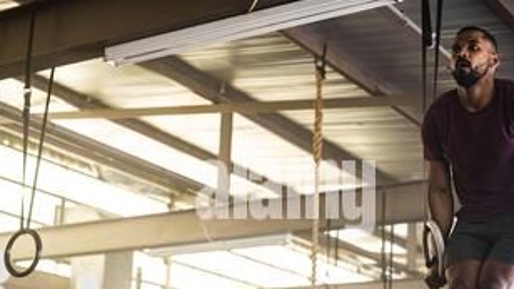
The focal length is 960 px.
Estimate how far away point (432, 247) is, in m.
2.865
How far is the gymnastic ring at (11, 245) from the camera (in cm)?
481.2
